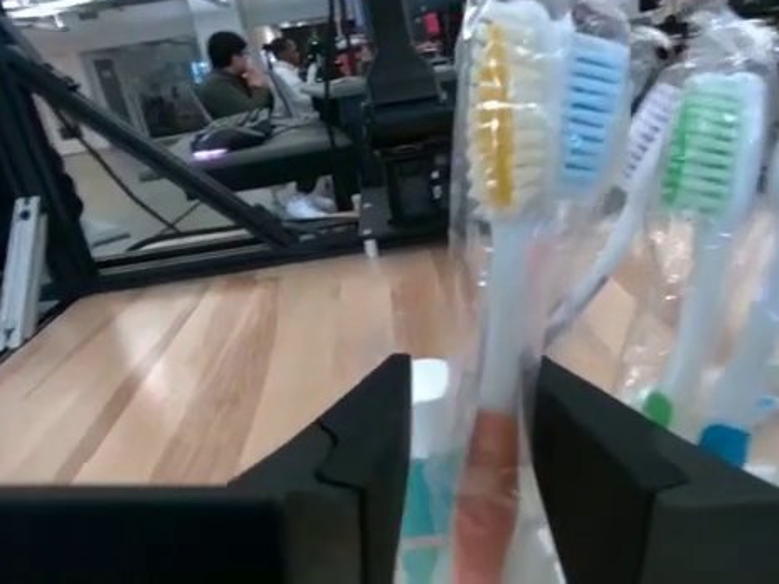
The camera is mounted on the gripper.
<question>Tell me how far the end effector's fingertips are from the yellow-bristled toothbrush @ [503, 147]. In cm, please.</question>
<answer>4.6 centimeters.</answer>
